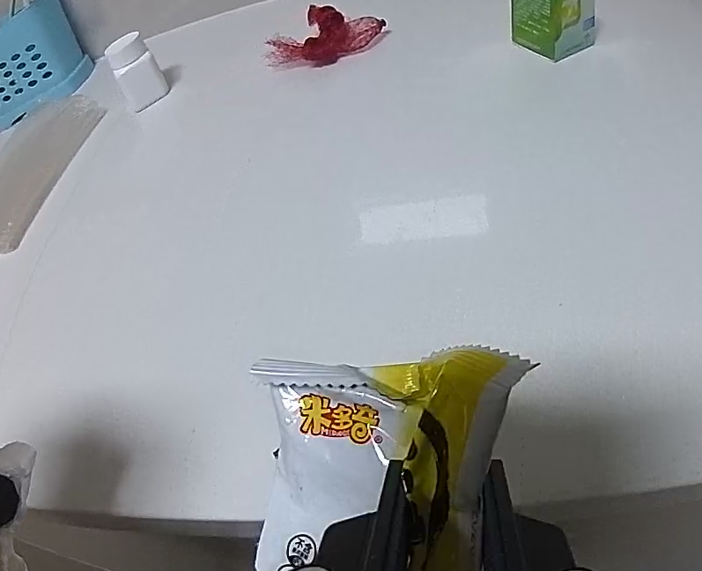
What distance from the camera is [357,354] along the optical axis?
25.1 cm

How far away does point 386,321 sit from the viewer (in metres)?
0.26

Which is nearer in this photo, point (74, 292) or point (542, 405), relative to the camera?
point (542, 405)

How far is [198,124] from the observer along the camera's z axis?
1.387 feet

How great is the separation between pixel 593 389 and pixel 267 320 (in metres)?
0.16

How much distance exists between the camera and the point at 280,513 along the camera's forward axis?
138mm

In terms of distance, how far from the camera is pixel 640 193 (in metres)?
0.27

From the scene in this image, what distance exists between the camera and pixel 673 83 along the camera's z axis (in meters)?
0.33

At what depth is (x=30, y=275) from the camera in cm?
37.2

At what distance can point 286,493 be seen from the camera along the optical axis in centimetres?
13.9

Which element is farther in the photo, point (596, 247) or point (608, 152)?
point (608, 152)

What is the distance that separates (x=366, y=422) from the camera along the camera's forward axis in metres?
0.13

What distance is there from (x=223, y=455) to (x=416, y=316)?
11.2 cm

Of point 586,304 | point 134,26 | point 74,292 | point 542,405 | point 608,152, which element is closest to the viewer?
point 542,405

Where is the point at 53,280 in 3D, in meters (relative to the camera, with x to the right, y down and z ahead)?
(-0.221, -0.009, 0.357)

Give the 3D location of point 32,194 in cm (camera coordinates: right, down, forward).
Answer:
(-29.8, -9.0, 43.7)

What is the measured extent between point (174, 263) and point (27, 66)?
44.7 centimetres

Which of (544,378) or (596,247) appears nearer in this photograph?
(544,378)

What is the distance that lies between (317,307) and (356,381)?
0.471ft

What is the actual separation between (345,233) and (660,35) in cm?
32.2

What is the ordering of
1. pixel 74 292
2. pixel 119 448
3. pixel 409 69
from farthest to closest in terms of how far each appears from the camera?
pixel 409 69, pixel 74 292, pixel 119 448

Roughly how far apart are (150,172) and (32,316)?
140mm

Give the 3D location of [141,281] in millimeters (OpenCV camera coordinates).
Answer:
(-132, -5, 324)
